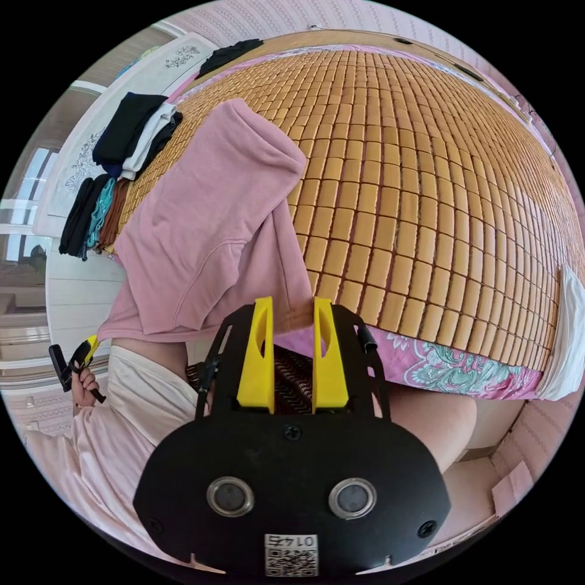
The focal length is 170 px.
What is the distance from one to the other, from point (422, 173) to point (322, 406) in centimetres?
26.8

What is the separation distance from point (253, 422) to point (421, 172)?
11.33 inches

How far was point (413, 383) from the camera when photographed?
0.163 meters

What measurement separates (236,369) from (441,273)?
21.3 cm

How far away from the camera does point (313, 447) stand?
0.039 m

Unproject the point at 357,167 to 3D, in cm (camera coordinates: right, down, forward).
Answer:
(8.3, -16.8, 17.4)

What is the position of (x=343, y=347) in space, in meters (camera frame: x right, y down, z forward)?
(0.025, 0.024, 0.078)

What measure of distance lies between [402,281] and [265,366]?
166 millimetres

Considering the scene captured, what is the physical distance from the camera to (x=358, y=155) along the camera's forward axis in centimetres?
17.3

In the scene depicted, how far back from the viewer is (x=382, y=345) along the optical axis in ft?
0.561

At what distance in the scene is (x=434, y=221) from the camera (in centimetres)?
14.5

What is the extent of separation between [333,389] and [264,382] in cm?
2.8

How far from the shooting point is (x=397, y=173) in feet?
0.517

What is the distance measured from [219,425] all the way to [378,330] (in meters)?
0.174

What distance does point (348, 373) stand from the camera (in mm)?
67

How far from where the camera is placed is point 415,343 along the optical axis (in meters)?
0.158

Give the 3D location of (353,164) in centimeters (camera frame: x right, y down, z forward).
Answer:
(7.9, -17.4, 17.5)

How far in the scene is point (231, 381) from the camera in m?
0.064
